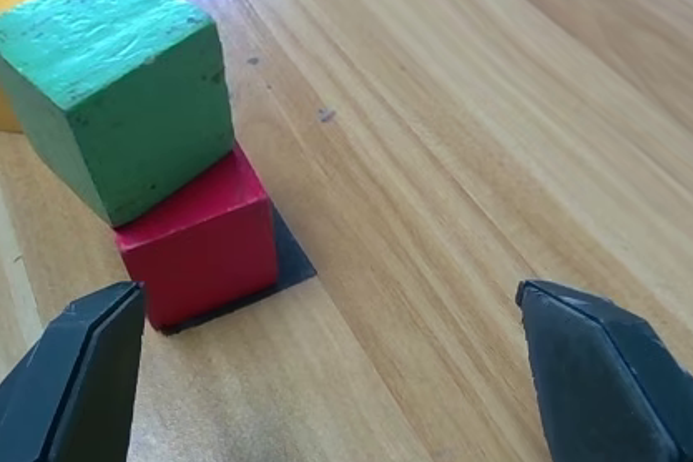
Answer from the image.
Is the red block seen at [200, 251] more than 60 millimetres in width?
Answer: No.
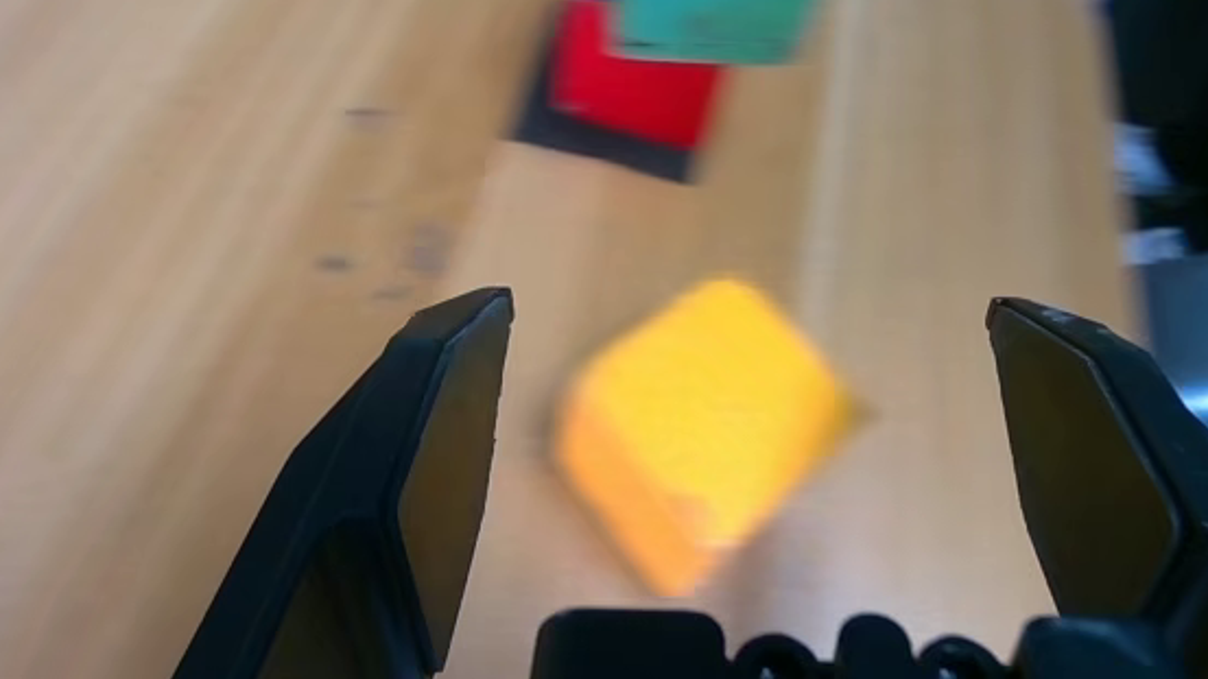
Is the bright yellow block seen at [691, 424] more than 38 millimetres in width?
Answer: Yes.
